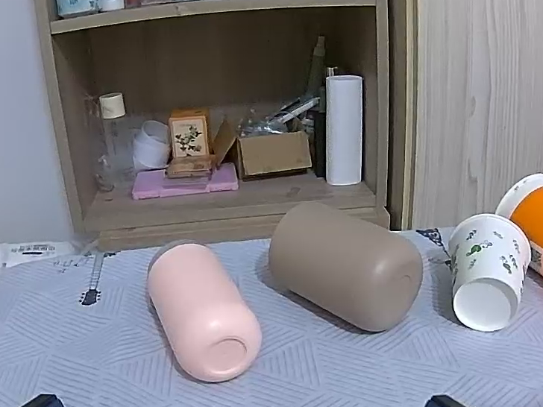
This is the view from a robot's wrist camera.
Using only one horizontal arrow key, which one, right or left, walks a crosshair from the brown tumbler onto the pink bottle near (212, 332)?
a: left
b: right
a

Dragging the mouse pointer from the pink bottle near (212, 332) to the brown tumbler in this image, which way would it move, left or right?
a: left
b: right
b

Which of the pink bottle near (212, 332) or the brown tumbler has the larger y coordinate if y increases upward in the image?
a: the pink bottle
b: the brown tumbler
b

